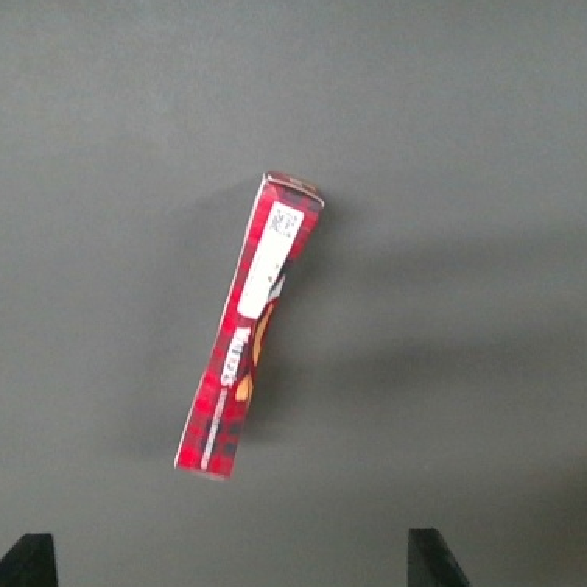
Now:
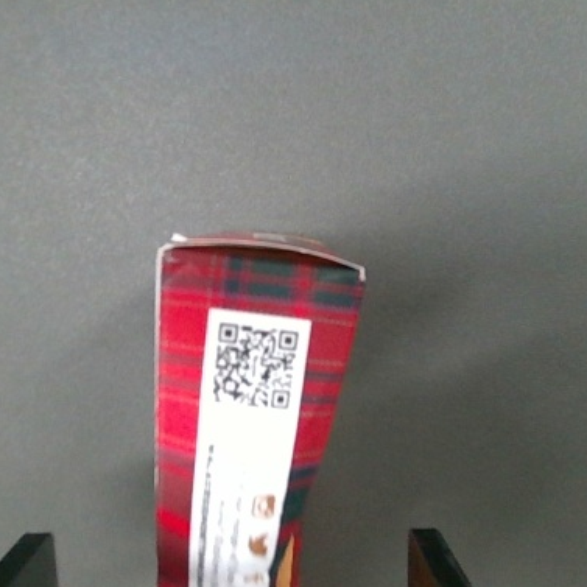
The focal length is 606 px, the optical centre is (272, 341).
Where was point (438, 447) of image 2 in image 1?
[341, 294]
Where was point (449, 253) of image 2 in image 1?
[368, 207]
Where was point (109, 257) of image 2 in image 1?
[220, 168]
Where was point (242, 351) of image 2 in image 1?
[281, 218]
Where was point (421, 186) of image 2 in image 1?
[364, 174]
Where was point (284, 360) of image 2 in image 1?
[292, 223]
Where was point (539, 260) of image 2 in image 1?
[406, 221]
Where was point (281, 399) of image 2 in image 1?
[288, 235]
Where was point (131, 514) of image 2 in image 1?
[196, 288]
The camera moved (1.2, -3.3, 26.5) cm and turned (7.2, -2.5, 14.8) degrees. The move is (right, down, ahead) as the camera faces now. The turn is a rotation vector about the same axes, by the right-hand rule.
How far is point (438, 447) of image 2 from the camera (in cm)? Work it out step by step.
Match in image 1: (341, 294)
Lens distortion: small
With the camera's turn undone = (341, 294) rotated by (-7.2, 2.5, -14.8) degrees = (363, 350)
Shift in y = 350 - 447 = -97 px
Pixels from centre = 350 - 341 = 9 px
Depth = (focal length × move down - pixels from centre × move ahead) / shift = (606 × (-3.3) - 9 × 26.5) / (-97) = (-1999.8 - 238.5) / (-97) = -2238.3 / (-97) = 23.1 cm
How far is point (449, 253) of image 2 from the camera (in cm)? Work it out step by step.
Match in image 1: (368, 207)
Lens distortion: small
With the camera's turn undone = (368, 207) rotated by (-7.2, 2.5, -14.8) degrees = (365, 261)
Shift in x = 365 - 449 = -84 px
Pixels from centre = 365 - 272 = 93 px
Depth = (focal length × move right - pixels from centre × move ahead) / shift = (606 × 1.2 - 93 × 26.5) / (-84) = (727.2 - 2464.5) / (-84) = -1737.3 / (-84) = 20.7 cm
